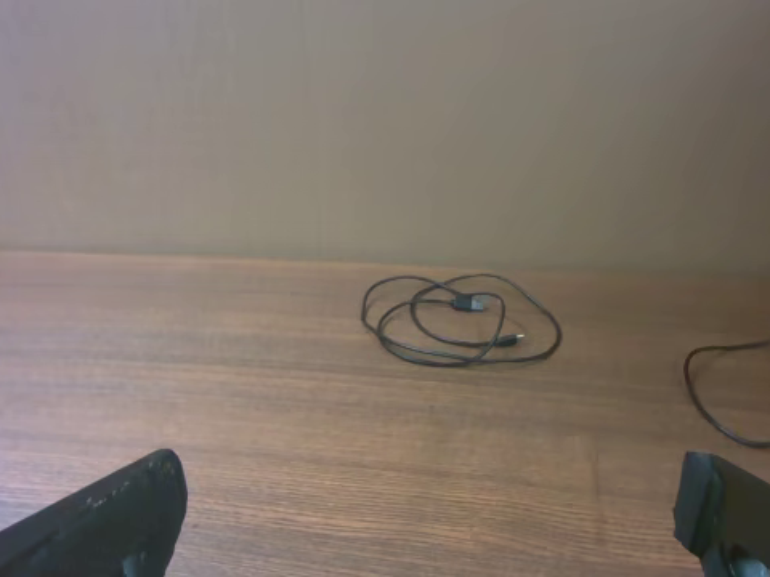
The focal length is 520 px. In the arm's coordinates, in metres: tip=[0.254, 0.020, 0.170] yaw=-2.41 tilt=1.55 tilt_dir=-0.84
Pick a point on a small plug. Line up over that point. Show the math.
Small plug: pixel (467, 303)
Where the gripper would land: below the picture
Gap right in the picture ≈ 0.025 m
Gap up in the picture ≈ 0.411 m
Picture right, in the arm's axes = (cos(yaw), sin(yaw)) = (cos(-2.41), sin(-2.41)) = (-0.744, -0.668)
Picture up, in the arm's axes = (-sin(yaw), cos(yaw)) = (0.668, -0.744)
Move = gap right × picture right + gap up × picture up = 0.025 × (-0.744, -0.668) + 0.411 × (0.668, -0.744) = (0.256, -0.322) m
Goal = tip + move = (0.254, 0.020) + (0.256, -0.322) = (0.510, -0.302) m
Distance to move = √(0.256² + (-0.322)²) = 0.411 m
Lined up already (within 0.02 m)? 0.411 ≥ 0.02, so no
